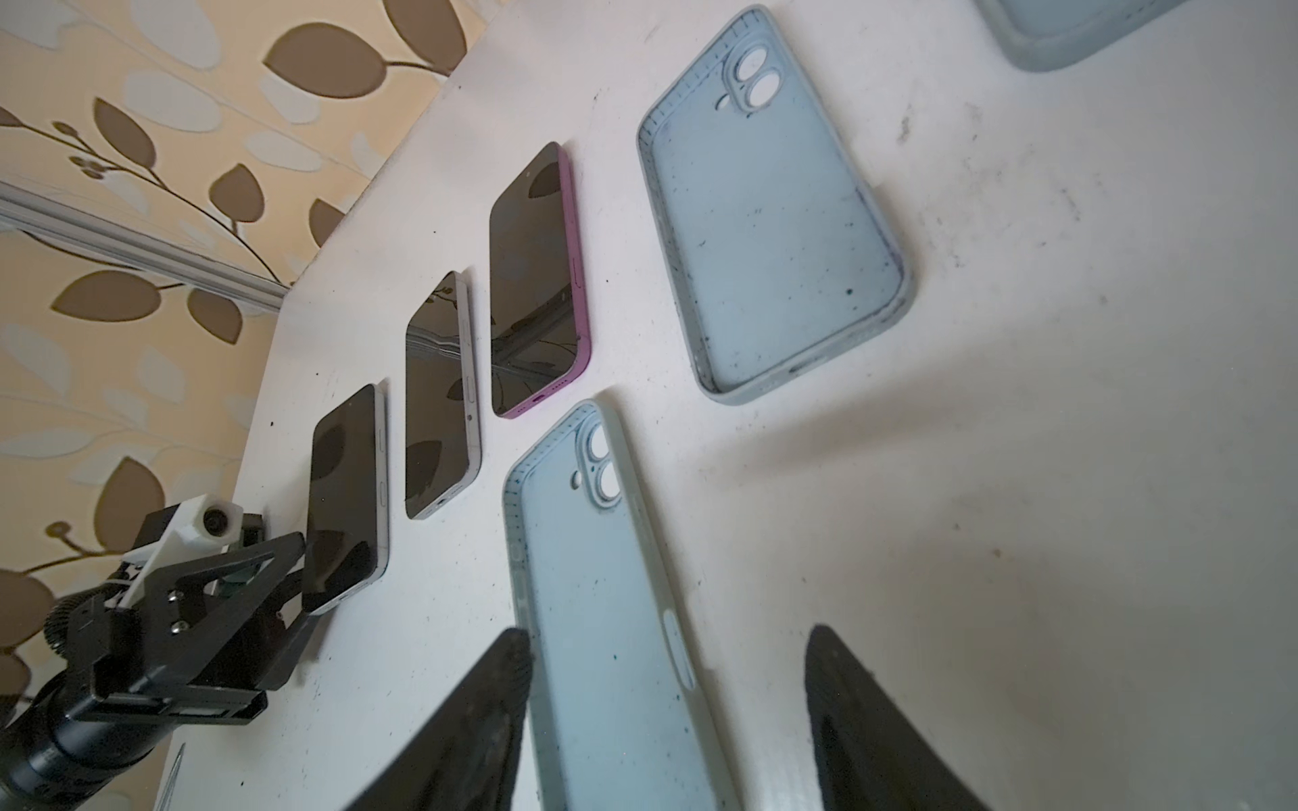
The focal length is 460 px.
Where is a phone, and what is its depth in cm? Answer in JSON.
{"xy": [538, 285], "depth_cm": 24.3}
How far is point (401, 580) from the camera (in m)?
0.273
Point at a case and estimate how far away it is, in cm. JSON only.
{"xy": [786, 268], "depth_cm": 15.9}
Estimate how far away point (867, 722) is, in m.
0.069
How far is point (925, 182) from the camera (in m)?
0.138
